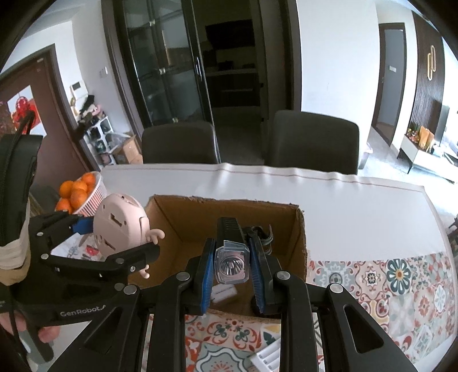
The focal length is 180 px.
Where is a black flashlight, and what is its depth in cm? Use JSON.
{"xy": [230, 262], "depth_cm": 10.0}
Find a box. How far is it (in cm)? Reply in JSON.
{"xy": [300, 237], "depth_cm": 19.9}
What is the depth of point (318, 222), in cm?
37.2
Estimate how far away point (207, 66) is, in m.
2.619
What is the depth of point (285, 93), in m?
1.197
